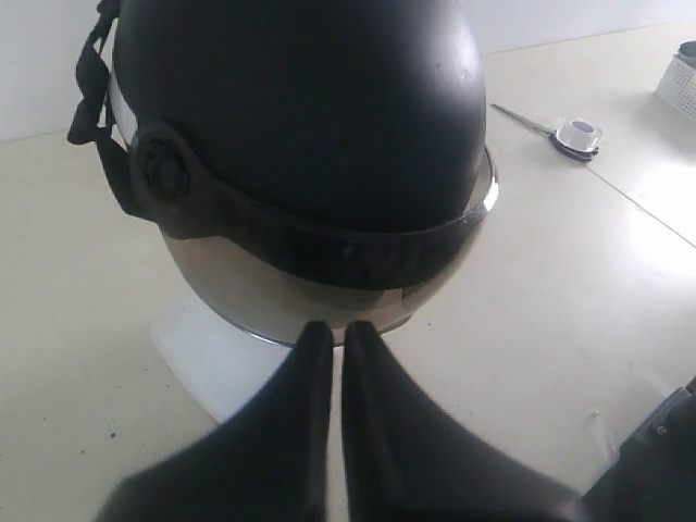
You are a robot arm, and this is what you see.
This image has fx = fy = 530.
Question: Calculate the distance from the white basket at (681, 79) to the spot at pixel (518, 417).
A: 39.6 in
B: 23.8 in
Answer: A: 39.6 in

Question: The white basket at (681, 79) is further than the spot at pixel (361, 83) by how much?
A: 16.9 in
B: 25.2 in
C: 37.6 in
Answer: C: 37.6 in

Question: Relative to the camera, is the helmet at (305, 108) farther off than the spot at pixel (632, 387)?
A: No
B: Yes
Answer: A: No

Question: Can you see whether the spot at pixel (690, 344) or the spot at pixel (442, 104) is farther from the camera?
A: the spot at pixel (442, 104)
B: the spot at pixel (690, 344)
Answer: B: the spot at pixel (690, 344)

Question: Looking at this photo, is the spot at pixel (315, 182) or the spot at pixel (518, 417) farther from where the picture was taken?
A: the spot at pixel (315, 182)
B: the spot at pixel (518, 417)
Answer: B: the spot at pixel (518, 417)

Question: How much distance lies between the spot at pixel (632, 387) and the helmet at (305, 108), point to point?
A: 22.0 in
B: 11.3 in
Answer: A: 22.0 in

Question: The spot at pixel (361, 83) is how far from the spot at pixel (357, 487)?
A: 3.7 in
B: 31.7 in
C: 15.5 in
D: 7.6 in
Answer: D: 7.6 in

